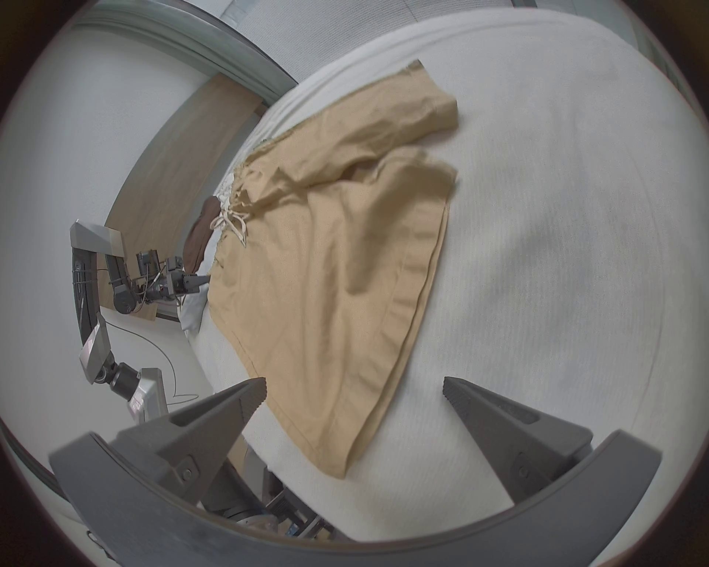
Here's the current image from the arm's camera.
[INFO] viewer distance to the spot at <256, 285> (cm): 27
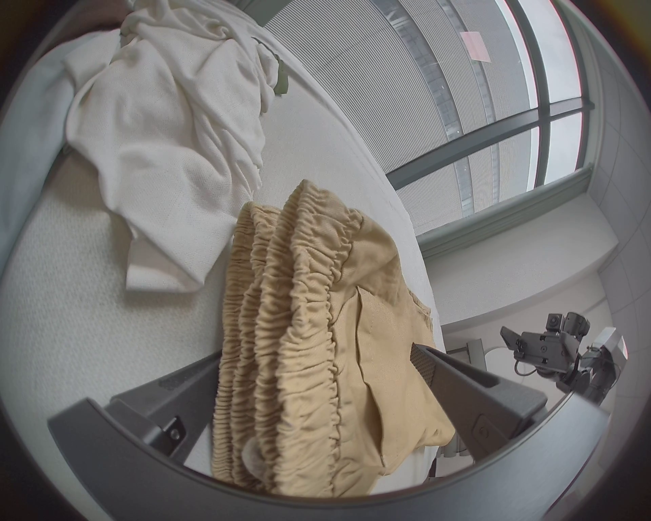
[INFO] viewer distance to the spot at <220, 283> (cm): 7
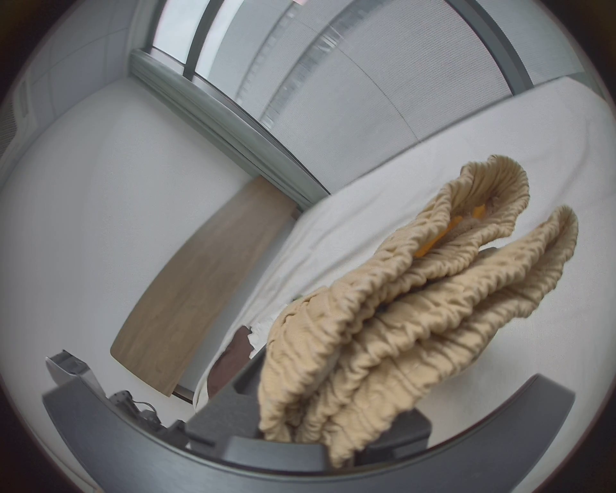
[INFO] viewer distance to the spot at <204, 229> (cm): 89
